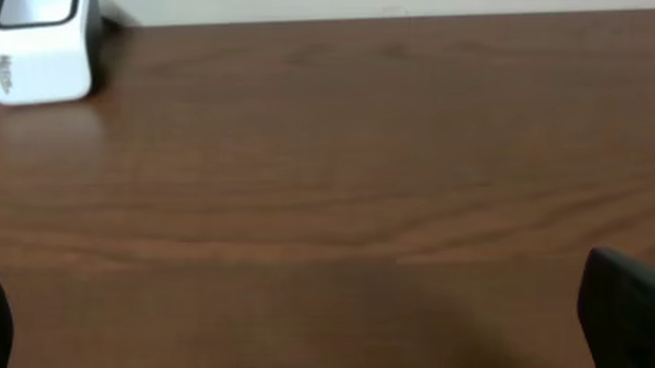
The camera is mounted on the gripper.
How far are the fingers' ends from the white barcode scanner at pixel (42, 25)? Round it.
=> about 17 inches
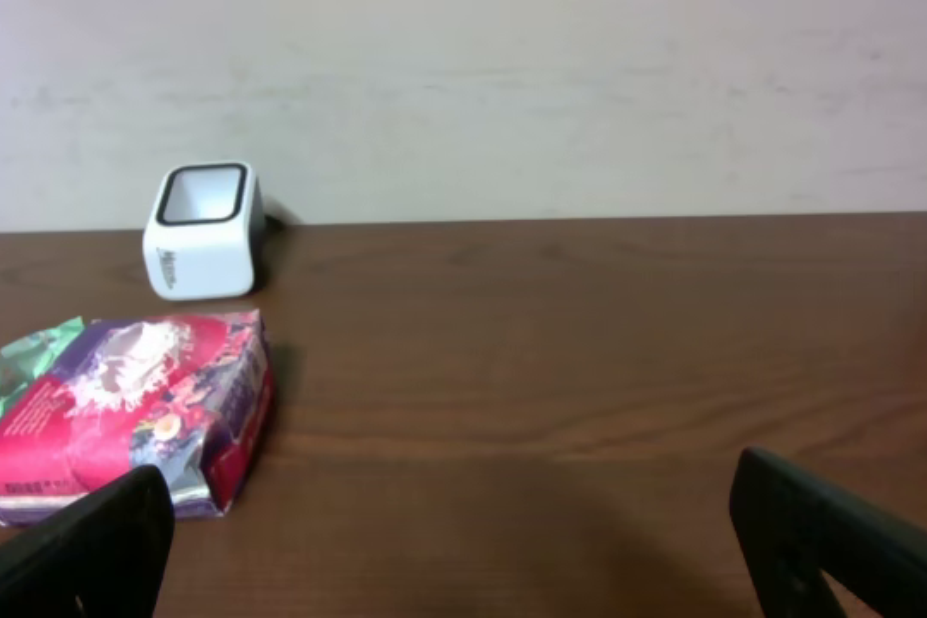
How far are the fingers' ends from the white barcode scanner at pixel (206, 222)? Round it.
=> about 17 inches
